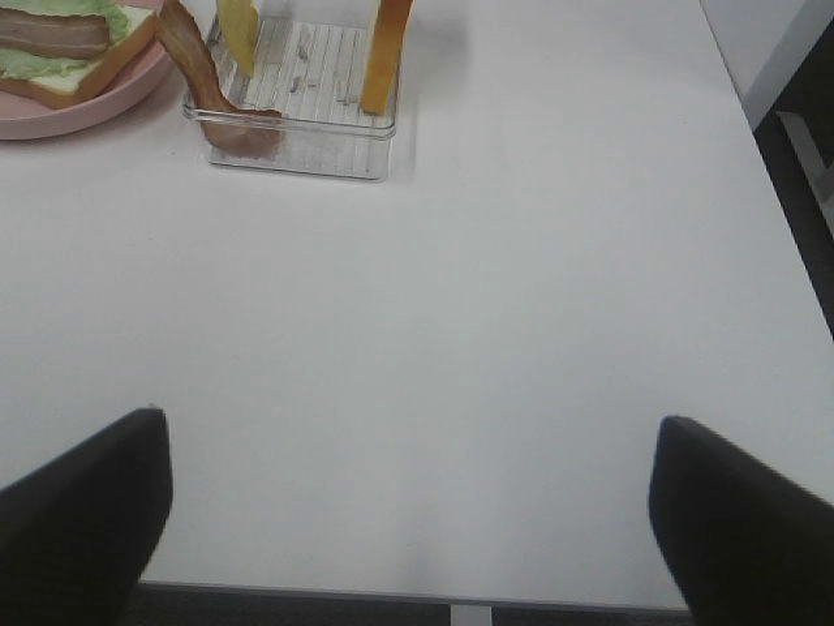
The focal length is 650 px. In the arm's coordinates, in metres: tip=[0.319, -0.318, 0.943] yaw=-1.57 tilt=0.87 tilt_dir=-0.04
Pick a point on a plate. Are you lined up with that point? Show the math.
Plate: at (24, 118)
Where the gripper would land, going straight down: (383, 576)
Error right in the picture ≈ -0.229 m
Error up in the picture ≈ 0.261 m
Picture right, in the arm's axes = (cos(yaw), sin(yaw)) = (cos(-1.57), sin(-1.57)) = (0.001, -1.000)
Picture up, in the arm's axes = (-sin(yaw), cos(yaw)) = (1.000, 0.001)
Move = error right × picture right + error up × picture up = -0.229 × (0.001, -1.000) + 0.261 × (1.000, 0.001) = (0.261, 0.229) m
Target = tip + move = (0.319, -0.318) + (0.261, 0.229) = (0.580, -0.089) m
Distance to move = √(0.261² + 0.229²) = 0.347 m
Lined up (within 0.02 m)? 0.347 ≥ 0.02, so no
